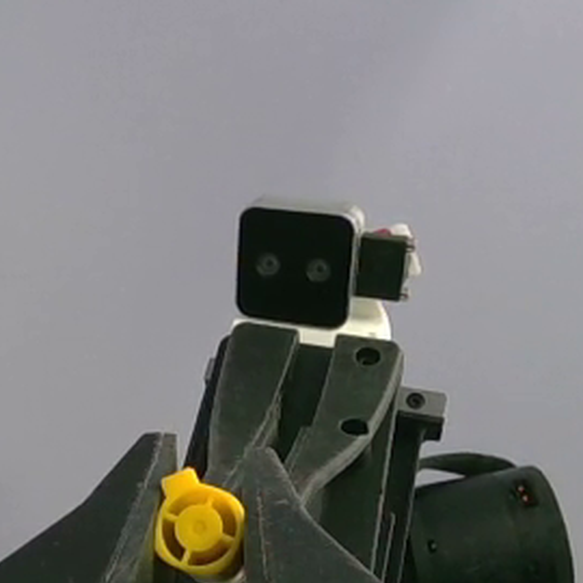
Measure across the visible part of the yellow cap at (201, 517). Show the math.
Physical span ~ 1.2 cm
Opposite edges: (193, 574), (207, 484)
Apparent span = sqrt((207 - 193)**2 + (574 - 484)**2) = 91 px
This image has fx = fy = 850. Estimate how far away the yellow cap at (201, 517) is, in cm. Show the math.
Depth = focal length * physical span / apparent span = 850 * 1.2 / 91 = 11.2 cm
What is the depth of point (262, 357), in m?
0.262
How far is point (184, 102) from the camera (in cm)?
74.6
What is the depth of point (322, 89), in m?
0.720
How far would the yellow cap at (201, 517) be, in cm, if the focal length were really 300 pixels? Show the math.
Depth = focal length * physical span / apparent span = 300 * 1.2 / 91 = 4.0 cm
